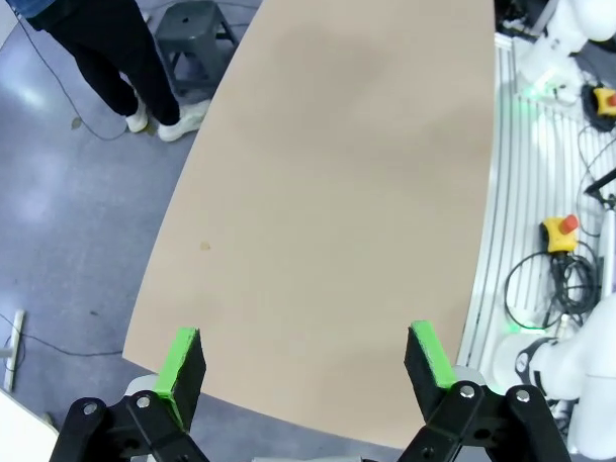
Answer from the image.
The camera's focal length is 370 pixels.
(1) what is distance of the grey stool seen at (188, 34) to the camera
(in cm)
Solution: The camera is 138.7 centimetres from the grey stool seen at (188, 34).
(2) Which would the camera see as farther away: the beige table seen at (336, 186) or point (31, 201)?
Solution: Looks like point (31, 201).
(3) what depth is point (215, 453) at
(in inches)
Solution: Roughly 54.1 inches.
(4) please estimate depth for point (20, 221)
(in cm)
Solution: 168.1 centimetres from the camera.
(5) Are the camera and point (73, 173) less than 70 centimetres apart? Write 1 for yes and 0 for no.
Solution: 0
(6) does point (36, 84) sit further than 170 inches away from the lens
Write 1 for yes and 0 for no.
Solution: 0
